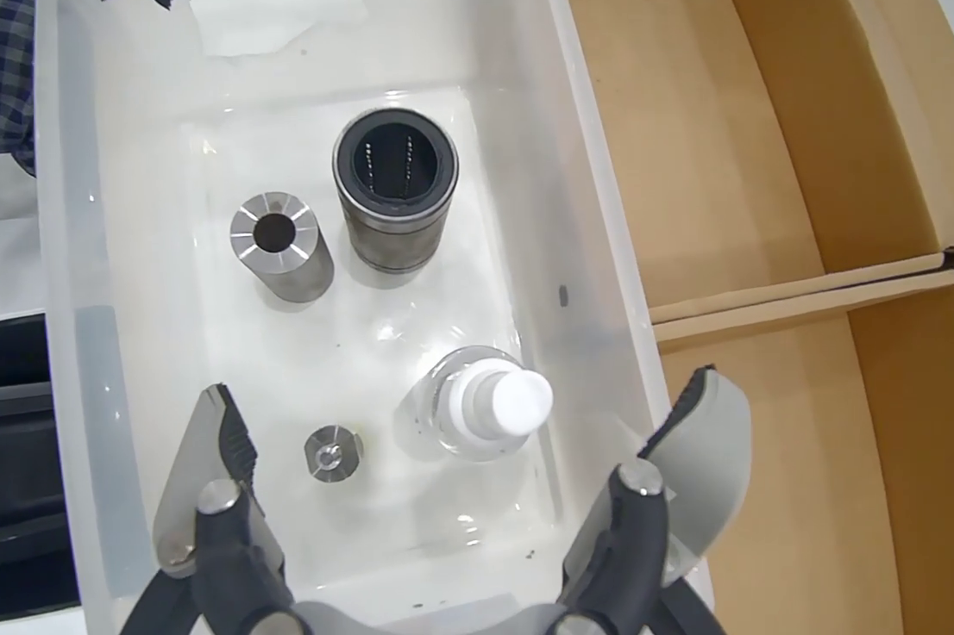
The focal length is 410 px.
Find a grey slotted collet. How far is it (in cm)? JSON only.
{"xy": [280, 246], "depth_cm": 18.3}
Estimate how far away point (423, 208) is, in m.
0.166
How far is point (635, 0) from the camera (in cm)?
26.8
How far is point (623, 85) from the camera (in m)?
0.260
